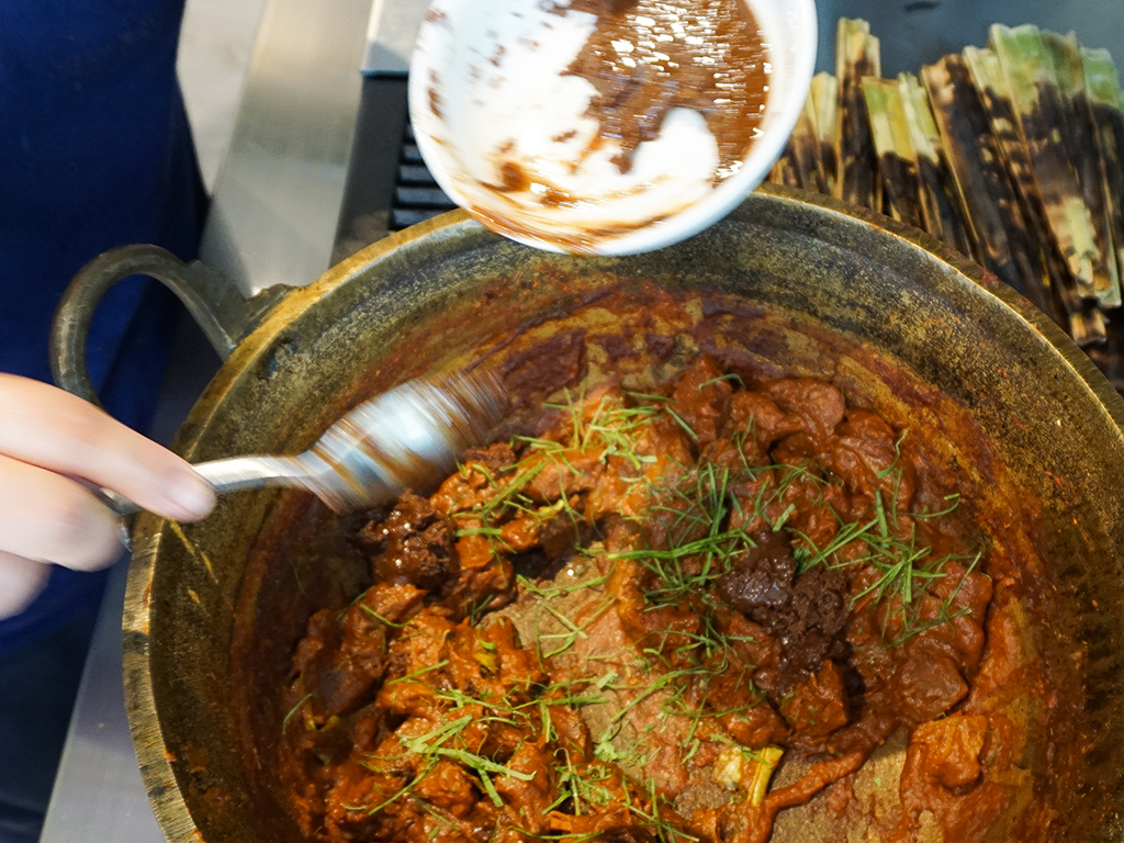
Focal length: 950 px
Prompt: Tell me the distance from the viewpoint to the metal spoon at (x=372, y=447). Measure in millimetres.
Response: Roughly 373 mm.

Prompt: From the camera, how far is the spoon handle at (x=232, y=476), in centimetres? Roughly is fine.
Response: Close to 33 cm.

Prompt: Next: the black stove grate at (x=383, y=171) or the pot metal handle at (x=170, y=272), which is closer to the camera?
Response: The pot metal handle is nearer.

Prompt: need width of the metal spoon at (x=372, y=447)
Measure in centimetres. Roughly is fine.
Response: roughly 4 cm

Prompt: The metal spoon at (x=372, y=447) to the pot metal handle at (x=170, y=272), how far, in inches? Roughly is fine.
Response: The distance is about 4 in.

